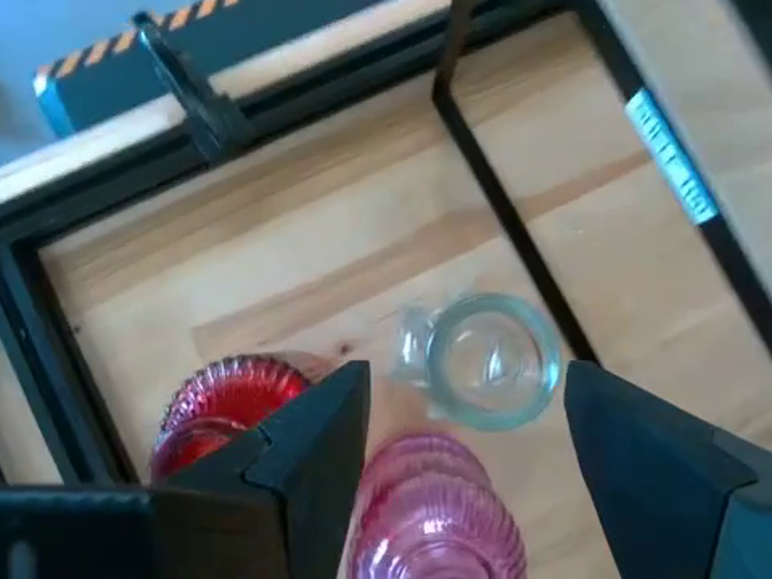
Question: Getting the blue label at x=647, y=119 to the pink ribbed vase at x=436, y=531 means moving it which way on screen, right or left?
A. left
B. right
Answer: A

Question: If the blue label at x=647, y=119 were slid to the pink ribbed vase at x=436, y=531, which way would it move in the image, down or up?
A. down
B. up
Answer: A

